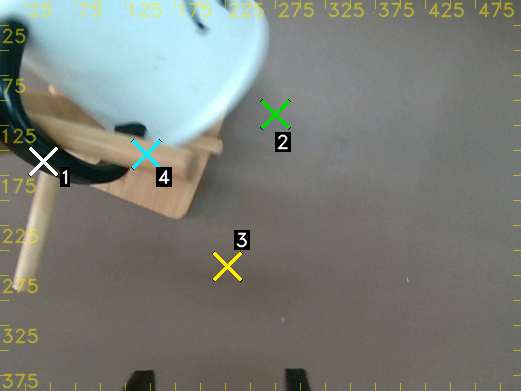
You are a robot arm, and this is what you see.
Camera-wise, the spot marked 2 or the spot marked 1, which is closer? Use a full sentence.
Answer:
Of the spot marked 1 and the spot marked 2, the one nearer the lens is the spot marked 1.
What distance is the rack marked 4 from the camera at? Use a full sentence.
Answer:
The z-distance from the camera to the rack marked 4 is 145 millimeters.
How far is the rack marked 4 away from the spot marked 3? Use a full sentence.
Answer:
A string stretched from the rack marked 4 to the spot marked 3 would measure 357 millimeters.
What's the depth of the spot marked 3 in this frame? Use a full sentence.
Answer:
The distance between the camera and the spot marked 3 comes out to 489 millimeters.
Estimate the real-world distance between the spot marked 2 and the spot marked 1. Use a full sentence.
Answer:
The vector from the spot marked 2 to the spot marked 1 has a length of 339 millimeters.
